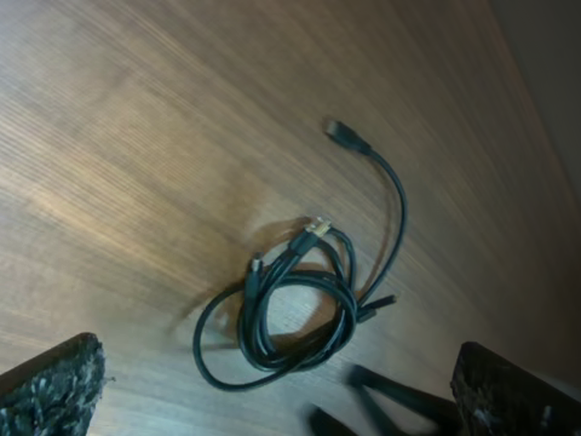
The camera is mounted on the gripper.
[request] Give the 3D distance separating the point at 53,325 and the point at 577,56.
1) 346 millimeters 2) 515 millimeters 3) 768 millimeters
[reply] 2)
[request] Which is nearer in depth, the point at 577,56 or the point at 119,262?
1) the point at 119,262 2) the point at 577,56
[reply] 1)
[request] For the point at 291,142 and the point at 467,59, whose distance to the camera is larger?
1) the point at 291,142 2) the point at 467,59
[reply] 2)
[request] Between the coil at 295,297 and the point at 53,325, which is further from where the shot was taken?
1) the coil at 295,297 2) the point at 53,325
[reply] 1)
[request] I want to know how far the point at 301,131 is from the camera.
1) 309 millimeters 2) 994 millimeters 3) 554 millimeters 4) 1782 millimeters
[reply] 1)
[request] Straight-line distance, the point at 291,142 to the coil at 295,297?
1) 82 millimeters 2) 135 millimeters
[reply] 2)
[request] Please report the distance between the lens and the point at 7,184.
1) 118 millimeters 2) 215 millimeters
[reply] 2)
